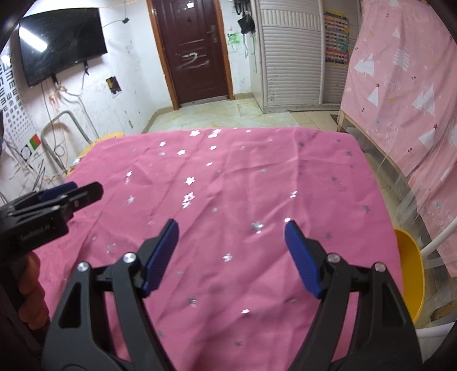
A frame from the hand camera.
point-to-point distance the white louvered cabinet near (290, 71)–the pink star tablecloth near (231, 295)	2034 mm
